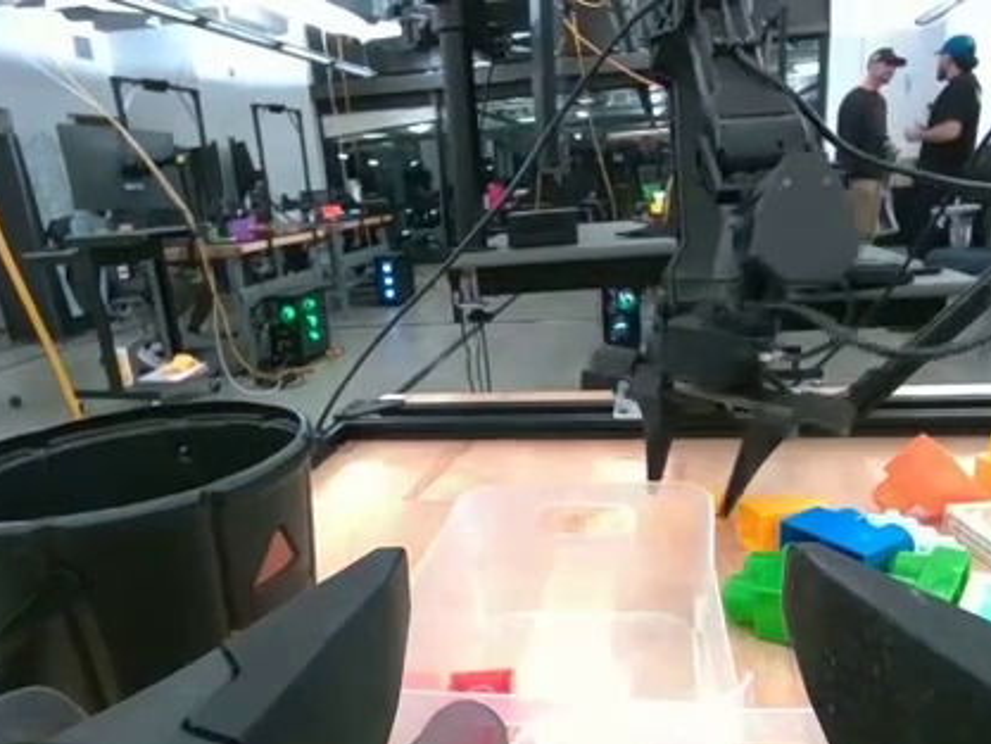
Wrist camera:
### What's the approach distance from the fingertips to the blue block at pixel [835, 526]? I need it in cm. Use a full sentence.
Counting only the direction the gripper points, the blue block at pixel [835, 526] is ahead of the jaw tips by 30.8 cm.

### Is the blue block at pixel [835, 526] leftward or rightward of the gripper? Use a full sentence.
Relative to the end effector, the blue block at pixel [835, 526] falls on the right.

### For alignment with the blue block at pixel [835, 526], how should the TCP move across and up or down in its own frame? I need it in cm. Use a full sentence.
To line the gripper up with the blue block at pixel [835, 526] in its own frame, it should move 17.2 cm right and 14.8 cm down.

